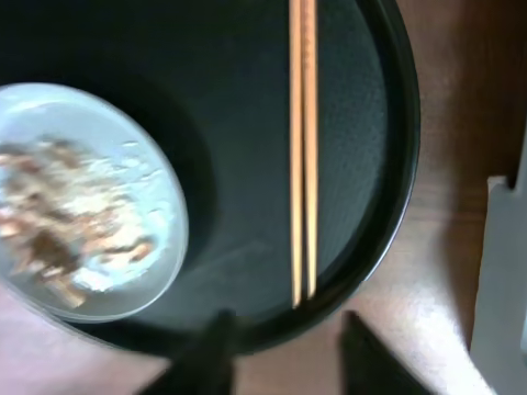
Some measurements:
From the wrist cam's viewpoint, getting the tool on the black tray seen at (180,59) means going up.
For the fingers to line up with the black tray seen at (180,59), the hand should shift 7 cm left.
In the pointing direction, the distance still to close between the jaws and the black tray seen at (180,59) is 19 cm.
